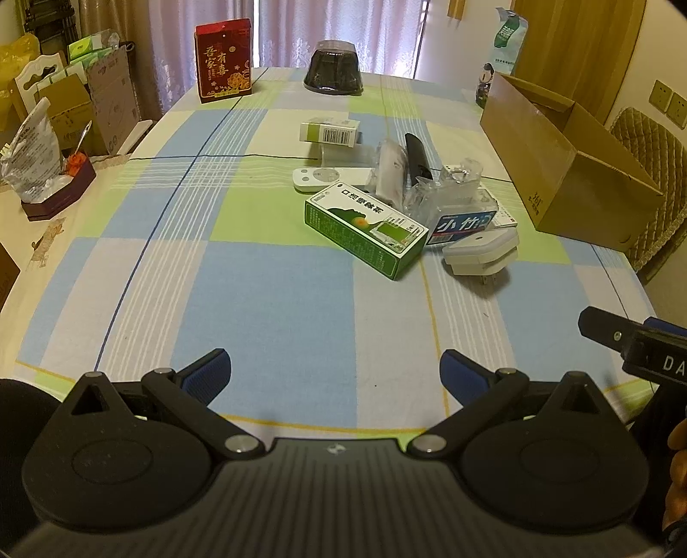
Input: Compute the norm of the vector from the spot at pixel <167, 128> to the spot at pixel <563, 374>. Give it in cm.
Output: My estimate is 66.1 cm.
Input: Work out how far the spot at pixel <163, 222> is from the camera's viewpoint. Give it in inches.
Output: That's 12.6 in.
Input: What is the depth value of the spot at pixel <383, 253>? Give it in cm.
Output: Roughly 28.1 cm.
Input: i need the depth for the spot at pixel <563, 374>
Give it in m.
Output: About 0.239 m.
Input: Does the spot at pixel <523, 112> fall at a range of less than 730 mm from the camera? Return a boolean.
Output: true
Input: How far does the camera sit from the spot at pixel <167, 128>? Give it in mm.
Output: 464 mm, roughly.
